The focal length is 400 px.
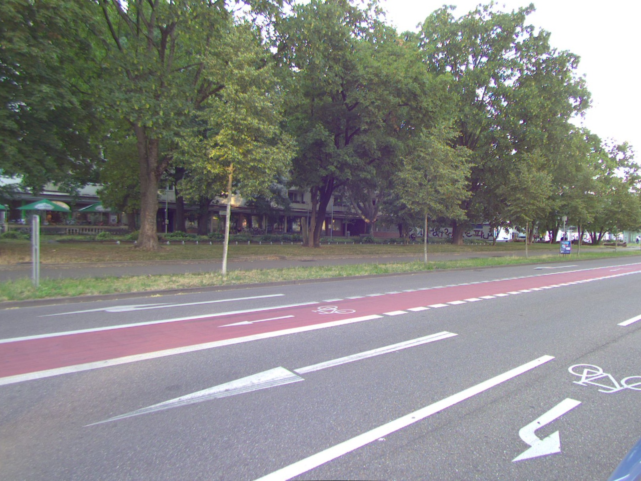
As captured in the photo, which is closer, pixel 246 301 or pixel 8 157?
pixel 246 301

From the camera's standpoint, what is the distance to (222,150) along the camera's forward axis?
38.6 ft

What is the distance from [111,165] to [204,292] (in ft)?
41.6

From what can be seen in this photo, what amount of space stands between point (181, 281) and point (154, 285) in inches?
40.2

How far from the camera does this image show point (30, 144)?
39.2 feet

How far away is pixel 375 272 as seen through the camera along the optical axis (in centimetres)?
1469

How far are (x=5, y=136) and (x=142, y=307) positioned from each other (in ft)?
21.6

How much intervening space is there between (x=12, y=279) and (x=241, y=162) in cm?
663

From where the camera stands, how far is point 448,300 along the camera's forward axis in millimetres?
9111

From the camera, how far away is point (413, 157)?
2217 centimetres

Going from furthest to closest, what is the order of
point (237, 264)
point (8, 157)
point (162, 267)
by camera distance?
point (237, 264) → point (162, 267) → point (8, 157)

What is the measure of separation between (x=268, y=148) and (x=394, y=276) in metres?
6.29

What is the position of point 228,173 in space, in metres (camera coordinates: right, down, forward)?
(-2.87, -2.02, 12.58)

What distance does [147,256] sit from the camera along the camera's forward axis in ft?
52.9

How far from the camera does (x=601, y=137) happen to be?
50.6 meters

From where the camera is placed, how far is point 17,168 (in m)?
11.0

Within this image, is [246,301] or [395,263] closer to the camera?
[246,301]

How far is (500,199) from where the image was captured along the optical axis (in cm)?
3143

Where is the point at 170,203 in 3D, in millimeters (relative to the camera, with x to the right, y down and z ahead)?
(-18932, -4456, 51092)

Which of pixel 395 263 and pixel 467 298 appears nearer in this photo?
pixel 467 298

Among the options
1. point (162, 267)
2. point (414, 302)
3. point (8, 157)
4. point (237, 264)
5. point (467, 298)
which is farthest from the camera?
point (237, 264)

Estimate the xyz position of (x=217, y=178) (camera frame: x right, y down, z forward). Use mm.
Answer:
(-3286, -1910, 12840)

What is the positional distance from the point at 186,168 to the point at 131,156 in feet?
26.2
